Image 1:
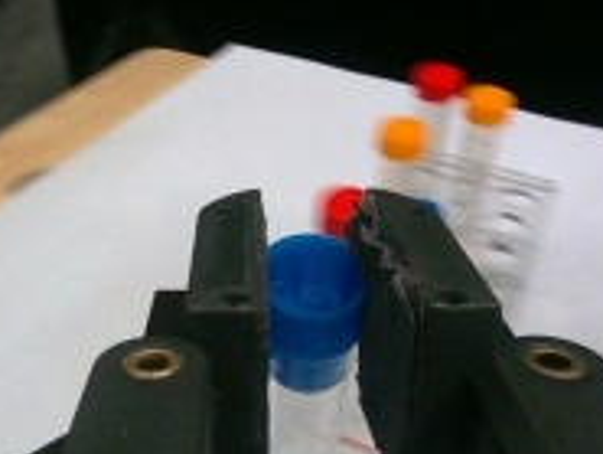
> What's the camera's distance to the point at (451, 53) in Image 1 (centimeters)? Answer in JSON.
{"result_cm": 108.8}
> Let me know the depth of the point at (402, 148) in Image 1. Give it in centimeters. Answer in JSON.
{"result_cm": 30.3}
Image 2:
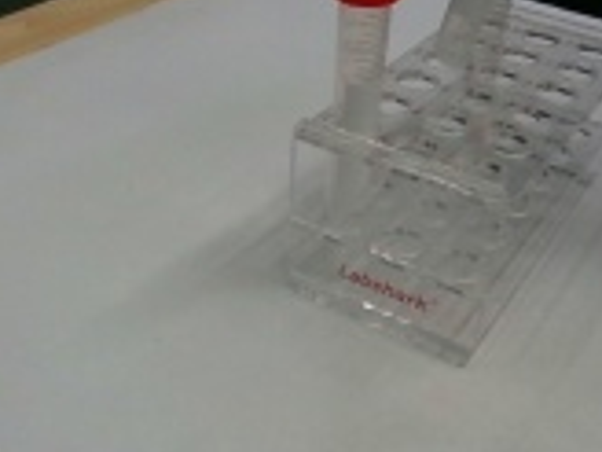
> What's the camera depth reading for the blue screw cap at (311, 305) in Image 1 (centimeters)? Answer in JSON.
{"result_cm": 9.7}
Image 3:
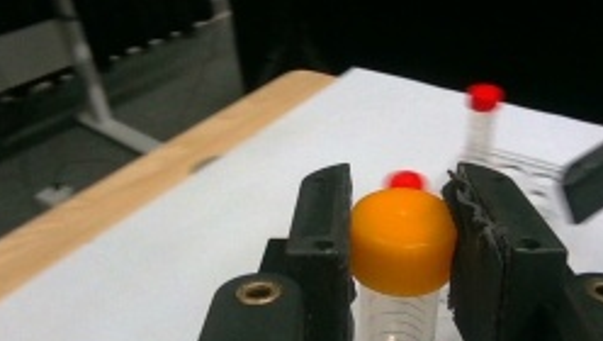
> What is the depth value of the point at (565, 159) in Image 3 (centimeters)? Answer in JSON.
{"result_cm": 48.7}
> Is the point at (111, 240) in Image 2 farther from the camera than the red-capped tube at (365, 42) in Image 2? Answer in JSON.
{"result": true}
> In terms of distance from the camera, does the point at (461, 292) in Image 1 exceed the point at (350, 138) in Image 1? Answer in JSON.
{"result": false}
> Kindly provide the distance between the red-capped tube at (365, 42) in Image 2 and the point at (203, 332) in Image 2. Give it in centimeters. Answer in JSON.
{"result_cm": 12.0}
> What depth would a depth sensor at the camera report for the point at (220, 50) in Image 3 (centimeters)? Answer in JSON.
{"result_cm": 247.4}
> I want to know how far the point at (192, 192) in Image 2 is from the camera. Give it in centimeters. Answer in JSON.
{"result_cm": 37.5}
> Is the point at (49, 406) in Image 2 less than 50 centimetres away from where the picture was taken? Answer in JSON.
{"result": true}
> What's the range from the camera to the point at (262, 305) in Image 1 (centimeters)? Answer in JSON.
{"result_cm": 7.7}
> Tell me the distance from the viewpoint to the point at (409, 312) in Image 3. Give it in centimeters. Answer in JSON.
{"result_cm": 9.7}
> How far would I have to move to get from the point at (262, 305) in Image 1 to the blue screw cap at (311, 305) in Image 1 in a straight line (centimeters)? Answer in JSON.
{"result_cm": 2.0}
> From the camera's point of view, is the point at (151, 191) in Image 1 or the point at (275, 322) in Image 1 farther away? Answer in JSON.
{"result": "point at (151, 191) in Image 1"}
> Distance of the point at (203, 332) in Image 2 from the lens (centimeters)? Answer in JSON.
{"result_cm": 29.9}
